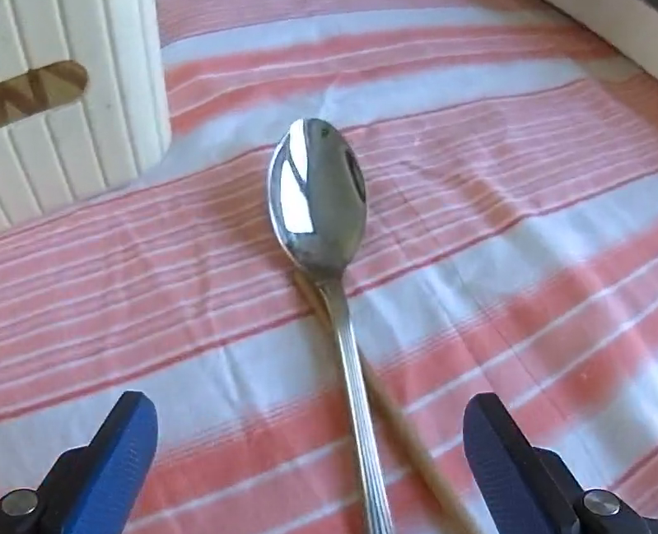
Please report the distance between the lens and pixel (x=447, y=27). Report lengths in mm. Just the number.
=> 309
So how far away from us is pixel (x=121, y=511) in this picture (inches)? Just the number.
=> 3.3
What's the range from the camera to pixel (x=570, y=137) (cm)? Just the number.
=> 25.1
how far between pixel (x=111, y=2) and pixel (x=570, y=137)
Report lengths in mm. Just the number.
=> 233
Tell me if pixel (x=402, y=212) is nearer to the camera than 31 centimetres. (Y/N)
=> Y
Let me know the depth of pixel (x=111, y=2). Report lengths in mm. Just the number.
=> 138
